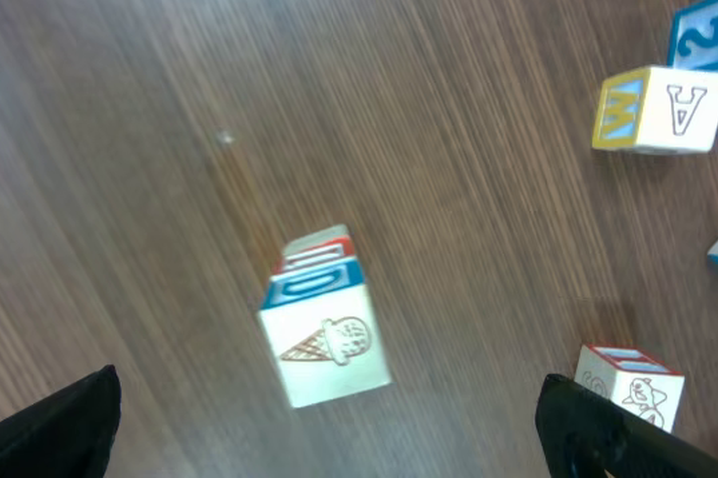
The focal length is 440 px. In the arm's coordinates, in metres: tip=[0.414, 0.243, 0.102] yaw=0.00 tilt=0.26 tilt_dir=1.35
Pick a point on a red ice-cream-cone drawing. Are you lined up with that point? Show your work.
Red ice-cream-cone drawing: at (340, 342)
Where the gripper would land: (324, 352)
Error right in the image ≈ 0.004 m
Error up in the image ≈ 0.003 m
Image right, in the arm's axes = (cos(yaw), sin(yaw)) = (cos(0.00), sin(0.00)) = (1.000, 0.000)
Image up, in the arm's axes = (-sin(yaw), cos(yaw)) = (0.000, 1.000)
Move = error right × image right + error up × image up = 0.004 × (1.000, 0.000) + 0.003 × (0.000, 1.000) = (0.004, 0.003) m
Target = tip + move = (0.414, 0.243) + (0.004, 0.003) = (0.418, 0.246) m
Length of the move = √(0.004² + 0.003²) = 0.005 m
Lined up (within 0.02 m)? 0.005 < 0.02, so yes
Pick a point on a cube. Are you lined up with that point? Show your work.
Cube: at (619, 371)
Where the gripper would land: (324, 352)
Error right in the image ≈ 0.131 m
Error up in the image ≈ -0.039 m
Image right, in the arm's axes = (cos(yaw), sin(yaw)) = (cos(0.00), sin(0.00)) = (1.000, 0.000)
Image up, in the arm's axes = (-sin(yaw), cos(yaw)) = (0.000, 1.000)
Move = error right × image right + error up × image up = 0.131 × (1.000, 0.000) + (-0.039) × (0.000, 1.000) = (0.131, -0.039) m
Target = tip + move = (0.414, 0.243) + (0.131, -0.039) = (0.545, 0.204) m
Length of the move = √(0.131² + (-0.039)²) = 0.137 m
Lined up (within 0.02 m)? 0.137 ≥ 0.02, so no
